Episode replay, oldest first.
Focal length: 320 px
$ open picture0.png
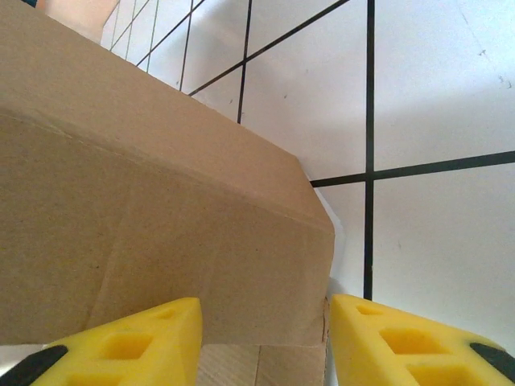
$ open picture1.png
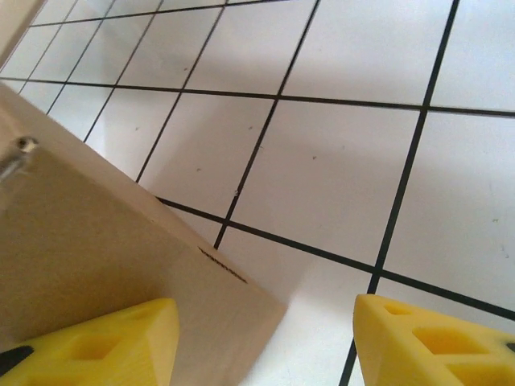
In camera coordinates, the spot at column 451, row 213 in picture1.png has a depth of 16 cm.
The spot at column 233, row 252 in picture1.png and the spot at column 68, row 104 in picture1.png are 29 cm apart.
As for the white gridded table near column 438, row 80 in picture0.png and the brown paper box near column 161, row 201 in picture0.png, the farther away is the white gridded table.
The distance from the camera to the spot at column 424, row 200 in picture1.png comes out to 17 cm.
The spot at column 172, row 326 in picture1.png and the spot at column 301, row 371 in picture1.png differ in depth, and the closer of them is the spot at column 172, row 326 in picture1.png.
